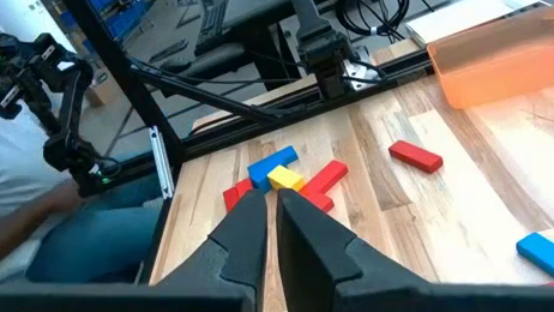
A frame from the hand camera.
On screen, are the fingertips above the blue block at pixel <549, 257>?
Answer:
yes
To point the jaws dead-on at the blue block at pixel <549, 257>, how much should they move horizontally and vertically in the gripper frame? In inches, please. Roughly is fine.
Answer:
11 inches to the right, 7 inches down
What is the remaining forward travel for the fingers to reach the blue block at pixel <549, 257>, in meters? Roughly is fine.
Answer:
0.21 meters
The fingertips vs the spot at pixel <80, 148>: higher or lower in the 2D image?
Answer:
lower
